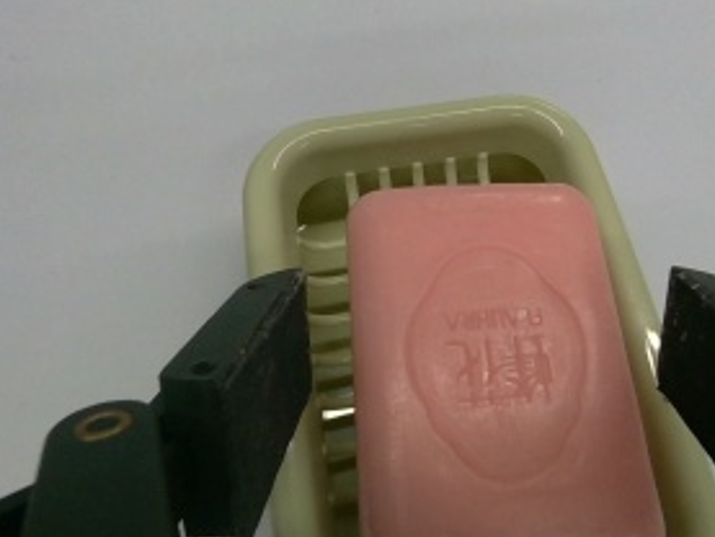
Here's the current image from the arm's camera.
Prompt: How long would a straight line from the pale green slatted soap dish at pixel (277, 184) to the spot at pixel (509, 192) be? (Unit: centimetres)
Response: Approx. 5.4 centimetres

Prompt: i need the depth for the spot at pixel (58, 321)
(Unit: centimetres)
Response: Approx. 15.7 centimetres

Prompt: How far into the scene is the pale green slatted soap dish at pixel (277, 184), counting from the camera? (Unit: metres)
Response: Approx. 0.132 metres

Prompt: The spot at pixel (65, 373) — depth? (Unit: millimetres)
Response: Approx. 152 millimetres

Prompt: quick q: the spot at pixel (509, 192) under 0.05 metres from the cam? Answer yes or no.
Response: No

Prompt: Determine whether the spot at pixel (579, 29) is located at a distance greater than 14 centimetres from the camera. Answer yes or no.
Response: Yes

